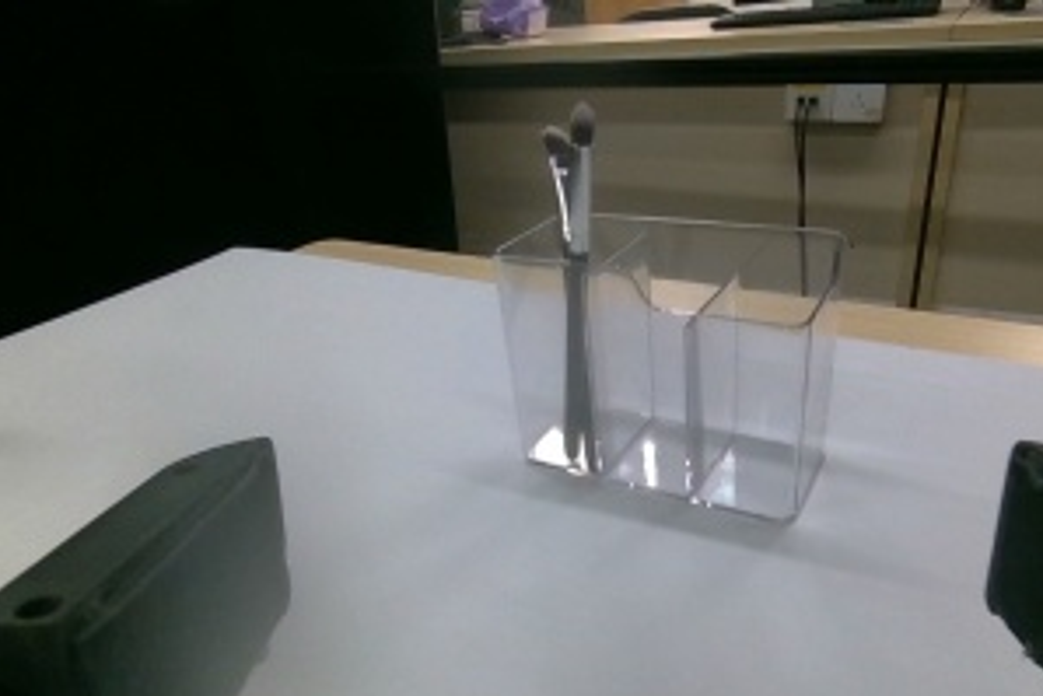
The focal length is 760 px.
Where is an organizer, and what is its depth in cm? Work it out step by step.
Position in the image: (712, 292)
Edges: (645, 488), (673, 220)
Span in pixels = √((673 − 645)² + (488 − 220)²) = 269 px
Physical span ≈ 11.3 cm
Depth = focal length × physical span ÷ span in pixels = 760 × 11.3 ÷ 269 = 31.9 cm
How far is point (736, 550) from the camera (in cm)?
28.7
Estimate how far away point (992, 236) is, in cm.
133.4
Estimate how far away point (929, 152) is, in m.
1.322
